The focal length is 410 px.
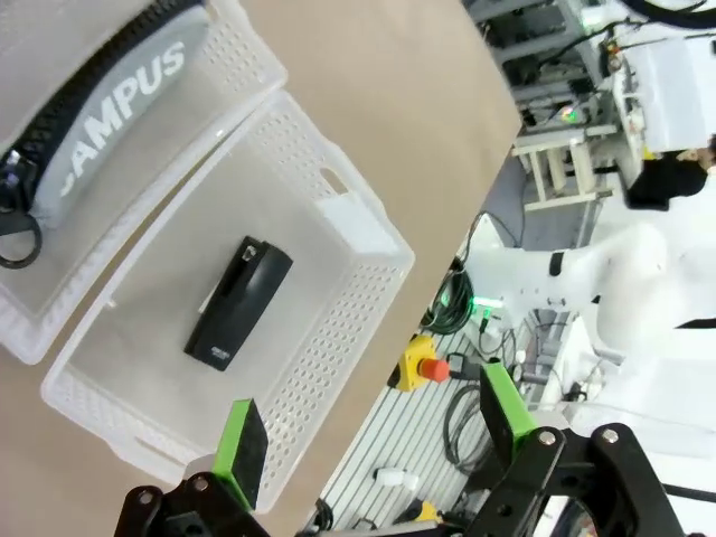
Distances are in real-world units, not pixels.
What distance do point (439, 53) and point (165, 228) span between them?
47.5cm

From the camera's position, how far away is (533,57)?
209.1cm

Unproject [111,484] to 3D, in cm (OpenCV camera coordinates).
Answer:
(-21.8, 18.5, 27.6)

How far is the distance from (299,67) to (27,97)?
275mm

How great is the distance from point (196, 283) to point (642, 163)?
2368mm

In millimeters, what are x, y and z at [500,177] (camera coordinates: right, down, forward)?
(879, -603, 2370)

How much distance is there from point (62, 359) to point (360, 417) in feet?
1.141

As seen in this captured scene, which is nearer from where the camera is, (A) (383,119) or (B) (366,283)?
(B) (366,283)

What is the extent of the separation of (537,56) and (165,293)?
254.3cm

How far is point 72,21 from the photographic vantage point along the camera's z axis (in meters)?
0.232

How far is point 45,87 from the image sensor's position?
229 mm

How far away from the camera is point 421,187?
0.525m

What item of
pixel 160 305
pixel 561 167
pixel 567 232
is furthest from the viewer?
pixel 567 232

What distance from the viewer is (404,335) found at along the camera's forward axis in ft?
1.685

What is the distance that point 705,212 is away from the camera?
2.102 metres

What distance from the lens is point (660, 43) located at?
4.306 feet

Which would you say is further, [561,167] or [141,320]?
[561,167]

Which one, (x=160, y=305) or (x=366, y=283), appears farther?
(x=366, y=283)

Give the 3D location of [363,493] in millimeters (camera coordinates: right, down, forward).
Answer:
(7, 395, 660)

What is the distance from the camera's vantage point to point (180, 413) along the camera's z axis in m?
0.323

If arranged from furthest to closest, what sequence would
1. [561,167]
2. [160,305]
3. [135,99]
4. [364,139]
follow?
1. [561,167]
2. [364,139]
3. [160,305]
4. [135,99]

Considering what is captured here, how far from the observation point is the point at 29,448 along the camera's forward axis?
0.753 feet

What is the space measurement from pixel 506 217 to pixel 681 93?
1337 millimetres
